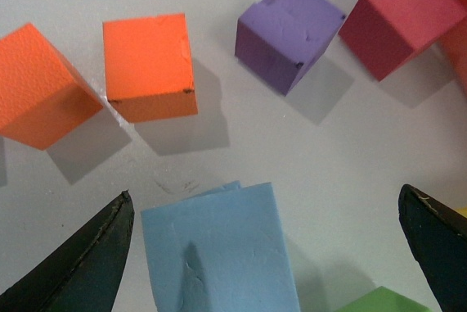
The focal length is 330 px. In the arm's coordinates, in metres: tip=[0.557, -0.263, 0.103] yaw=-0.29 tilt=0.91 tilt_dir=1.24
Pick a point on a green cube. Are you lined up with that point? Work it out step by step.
Green cube: pixel (383, 300)
Going straight down, the gripper lands at: (240, 206)
Gap right in the image ≈ 0.105 m
Gap up in the image ≈ -0.047 m
Image right, in the arm's axes = (cos(yaw), sin(yaw)) = (cos(-0.29), sin(-0.29)) = (0.958, -0.286)
Image up, in the arm's axes = (-sin(yaw), cos(yaw)) = (0.286, 0.958)
Move = gap right × image right + gap up × image up = 0.105 × (0.958, -0.286) + (-0.047) × (0.286, 0.958) = (0.087, -0.075) m
New position = tip + move = (0.557, -0.263) + (0.087, -0.075) = (0.644, -0.338) m
Length of the move = √(0.087² + (-0.075)²) = 0.115 m
Lined up (within 0.02 m)? 0.115 ≥ 0.02, so no
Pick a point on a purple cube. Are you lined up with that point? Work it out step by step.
Purple cube: pixel (285, 33)
Going straight down, the gripper lands at: (240, 206)
Gap right in the image ≈ 0.036 m
Gap up in the image ≈ 0.125 m
Image right, in the arm's axes = (cos(yaw), sin(yaw)) = (cos(-0.29), sin(-0.29)) = (0.958, -0.286)
Image up, in the arm's axes = (-sin(yaw), cos(yaw)) = (0.286, 0.958)
Move = gap right × image right + gap up × image up = 0.036 × (0.958, -0.286) + 0.125 × (0.286, 0.958) = (0.070, 0.109) m
New position = tip + move = (0.557, -0.263) + (0.070, 0.109) = (0.627, -0.154) m
Length of the move = √(0.070² + 0.109²) = 0.130 m
Lined up (within 0.02 m)? 0.130 ≥ 0.02, so no
